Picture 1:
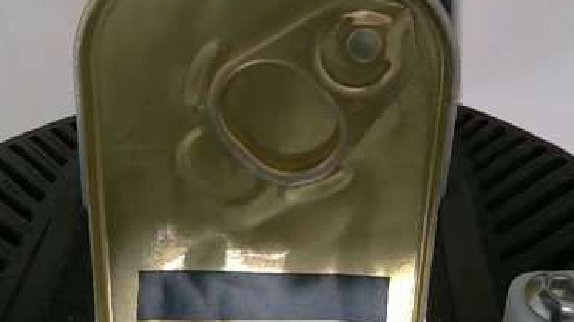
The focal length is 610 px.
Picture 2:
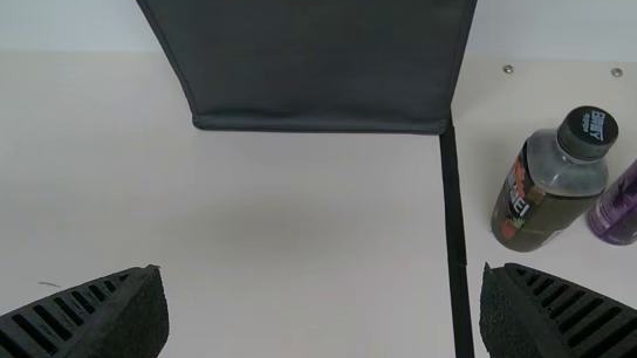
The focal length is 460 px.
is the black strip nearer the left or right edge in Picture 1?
left

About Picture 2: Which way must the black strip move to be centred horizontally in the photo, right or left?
left

